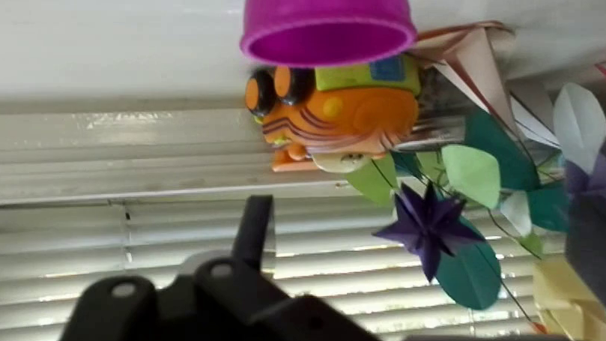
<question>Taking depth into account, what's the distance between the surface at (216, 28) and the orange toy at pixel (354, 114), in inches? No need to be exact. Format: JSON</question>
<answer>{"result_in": 4}</answer>
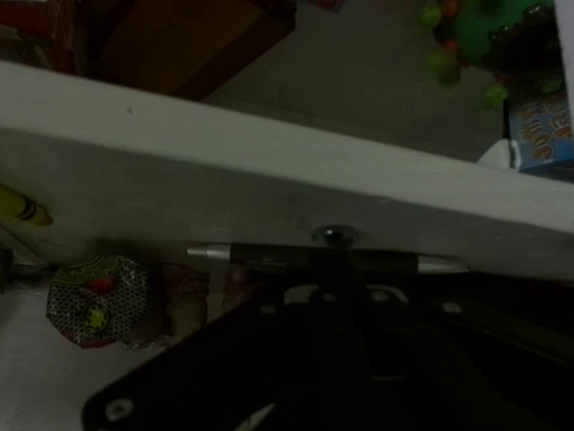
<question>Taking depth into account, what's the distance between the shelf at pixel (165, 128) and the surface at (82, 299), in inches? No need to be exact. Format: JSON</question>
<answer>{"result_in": 5}</answer>
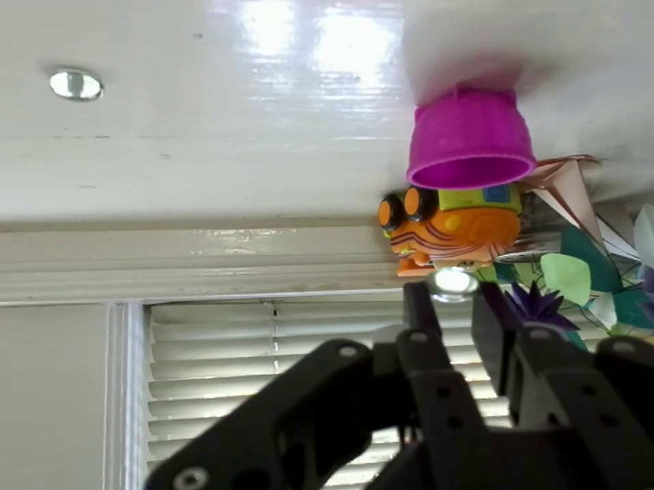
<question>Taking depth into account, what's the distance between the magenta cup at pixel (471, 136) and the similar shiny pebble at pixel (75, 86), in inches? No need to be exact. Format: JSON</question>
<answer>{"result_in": 6}</answer>
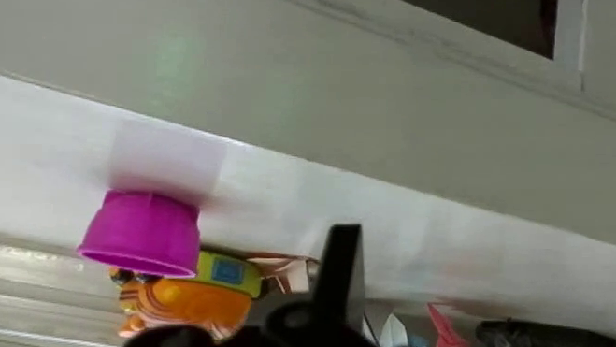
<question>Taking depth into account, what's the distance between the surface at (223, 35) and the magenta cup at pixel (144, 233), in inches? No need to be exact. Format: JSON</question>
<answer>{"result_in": 5}</answer>
